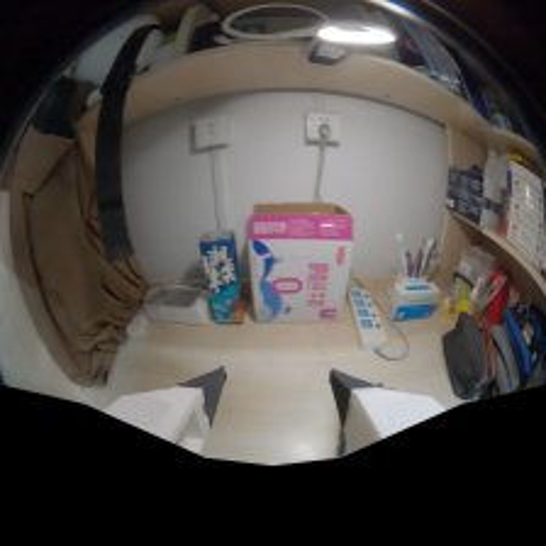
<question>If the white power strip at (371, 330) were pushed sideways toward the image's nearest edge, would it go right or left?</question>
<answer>right</answer>
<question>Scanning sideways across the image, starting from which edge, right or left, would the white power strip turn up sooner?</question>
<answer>right</answer>
